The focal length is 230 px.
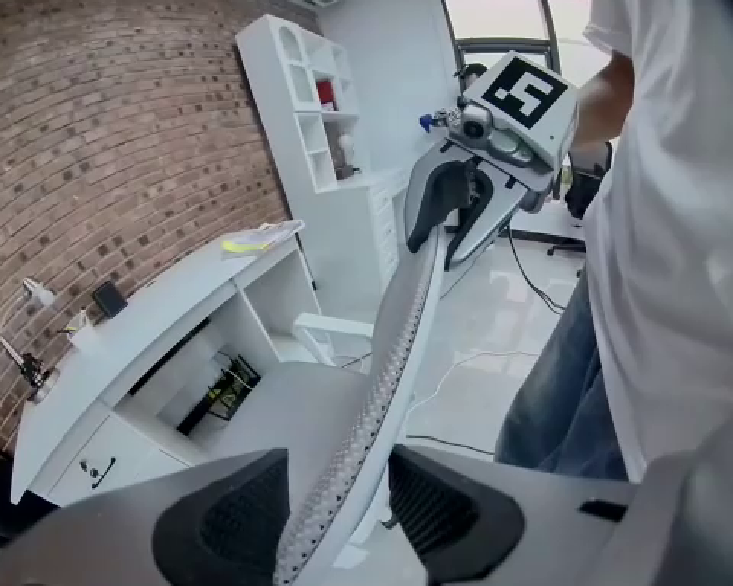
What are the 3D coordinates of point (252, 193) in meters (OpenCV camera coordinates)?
(-0.691, -0.652, 1.313)

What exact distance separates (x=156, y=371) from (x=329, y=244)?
1285 mm

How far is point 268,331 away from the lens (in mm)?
1416

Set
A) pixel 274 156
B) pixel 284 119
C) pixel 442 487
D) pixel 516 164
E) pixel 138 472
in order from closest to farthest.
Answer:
pixel 442 487
pixel 516 164
pixel 138 472
pixel 284 119
pixel 274 156

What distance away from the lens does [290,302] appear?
44.50 inches

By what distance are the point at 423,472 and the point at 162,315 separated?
0.717 m

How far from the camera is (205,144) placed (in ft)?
3.197

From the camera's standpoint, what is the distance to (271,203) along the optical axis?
1.462 meters

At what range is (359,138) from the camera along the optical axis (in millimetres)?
1980

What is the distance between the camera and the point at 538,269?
5.688ft

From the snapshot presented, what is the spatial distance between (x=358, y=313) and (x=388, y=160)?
1.493 metres

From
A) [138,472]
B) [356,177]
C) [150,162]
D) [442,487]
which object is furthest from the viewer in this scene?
[356,177]

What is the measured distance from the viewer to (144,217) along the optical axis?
29.39 inches

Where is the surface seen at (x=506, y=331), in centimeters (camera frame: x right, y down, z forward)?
(80.3, 20.0, 123.0)

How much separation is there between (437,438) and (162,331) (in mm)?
1011

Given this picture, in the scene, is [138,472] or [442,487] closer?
[442,487]

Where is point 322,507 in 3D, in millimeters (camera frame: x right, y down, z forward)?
(-15, 85, 67)

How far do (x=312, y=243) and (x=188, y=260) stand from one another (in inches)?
35.57

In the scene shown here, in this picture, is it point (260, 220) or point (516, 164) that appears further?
point (260, 220)

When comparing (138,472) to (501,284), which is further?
(501,284)

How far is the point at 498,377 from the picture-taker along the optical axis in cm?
100.1

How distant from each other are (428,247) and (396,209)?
6.735 feet

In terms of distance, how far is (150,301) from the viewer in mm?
591
